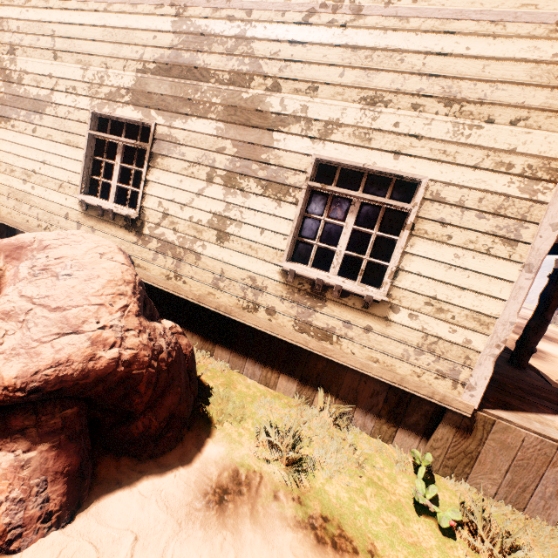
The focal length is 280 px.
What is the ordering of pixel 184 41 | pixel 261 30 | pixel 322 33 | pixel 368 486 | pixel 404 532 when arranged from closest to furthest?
pixel 404 532, pixel 368 486, pixel 322 33, pixel 261 30, pixel 184 41

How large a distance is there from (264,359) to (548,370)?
1180 centimetres

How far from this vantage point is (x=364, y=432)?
384cm

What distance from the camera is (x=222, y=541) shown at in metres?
2.13

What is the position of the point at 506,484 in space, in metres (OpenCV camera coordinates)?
(2.63, 2.38, 3.23)

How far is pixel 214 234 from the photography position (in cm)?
420

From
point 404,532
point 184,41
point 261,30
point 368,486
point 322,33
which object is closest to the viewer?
point 404,532

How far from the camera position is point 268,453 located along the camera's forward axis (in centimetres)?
306

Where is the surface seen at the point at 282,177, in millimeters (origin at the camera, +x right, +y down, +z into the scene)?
(53, -1371, 3766)

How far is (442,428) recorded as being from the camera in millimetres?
3396

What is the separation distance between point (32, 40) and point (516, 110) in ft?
25.2

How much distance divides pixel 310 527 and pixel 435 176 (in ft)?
12.3

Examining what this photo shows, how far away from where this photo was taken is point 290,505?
257 cm

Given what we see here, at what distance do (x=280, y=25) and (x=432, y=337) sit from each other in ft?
14.4

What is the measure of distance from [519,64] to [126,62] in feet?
17.3

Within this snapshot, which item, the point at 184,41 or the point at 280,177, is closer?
the point at 280,177

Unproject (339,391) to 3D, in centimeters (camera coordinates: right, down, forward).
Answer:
(85, 158, 390)

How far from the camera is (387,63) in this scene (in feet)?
10.6

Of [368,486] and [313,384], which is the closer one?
[368,486]

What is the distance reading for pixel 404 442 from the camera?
3.68 meters

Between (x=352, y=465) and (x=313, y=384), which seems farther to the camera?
(x=313, y=384)

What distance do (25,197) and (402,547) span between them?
7.88 m

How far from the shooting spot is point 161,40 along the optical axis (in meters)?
4.18
